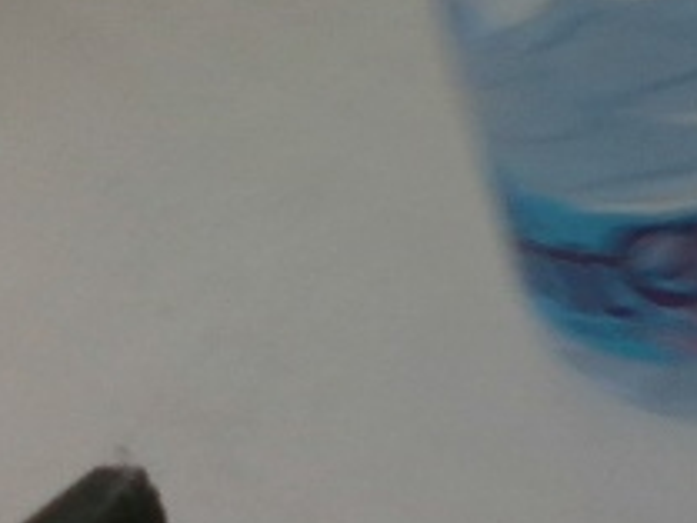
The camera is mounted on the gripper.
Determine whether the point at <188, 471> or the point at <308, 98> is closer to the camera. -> the point at <188, 471>
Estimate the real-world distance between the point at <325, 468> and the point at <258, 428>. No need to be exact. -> ~16 mm
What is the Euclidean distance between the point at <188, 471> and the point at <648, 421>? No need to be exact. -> ~82 mm
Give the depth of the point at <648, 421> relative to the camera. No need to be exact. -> ~256 mm
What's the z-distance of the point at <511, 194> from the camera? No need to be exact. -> ~210 mm
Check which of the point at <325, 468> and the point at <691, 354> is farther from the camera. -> the point at <325, 468>
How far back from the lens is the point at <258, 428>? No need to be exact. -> ~276 mm
